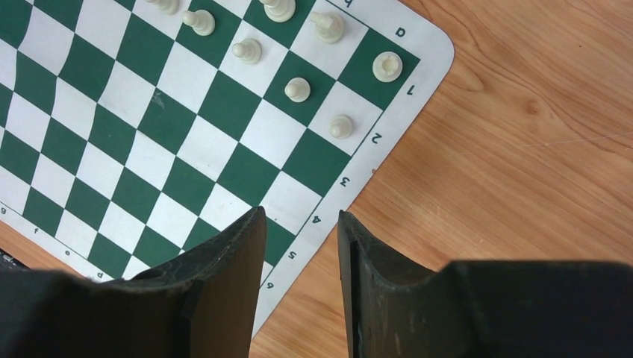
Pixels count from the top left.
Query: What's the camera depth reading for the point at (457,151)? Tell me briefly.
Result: About 20.7 centimeters from the camera.
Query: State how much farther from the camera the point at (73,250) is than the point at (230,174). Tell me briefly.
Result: Approximately 5.6 centimeters.
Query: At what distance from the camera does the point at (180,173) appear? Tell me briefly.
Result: Approximately 25.1 centimeters.
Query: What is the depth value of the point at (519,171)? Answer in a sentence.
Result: It's 20.3 centimeters away.
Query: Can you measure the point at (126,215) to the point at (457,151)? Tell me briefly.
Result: Best guess: 26.7 centimeters.
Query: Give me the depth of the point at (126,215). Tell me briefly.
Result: Depth: 27.3 centimeters.
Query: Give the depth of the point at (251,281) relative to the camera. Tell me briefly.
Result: 11.6 centimeters from the camera.
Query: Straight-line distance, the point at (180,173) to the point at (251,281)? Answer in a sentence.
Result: It's about 16.3 centimeters.
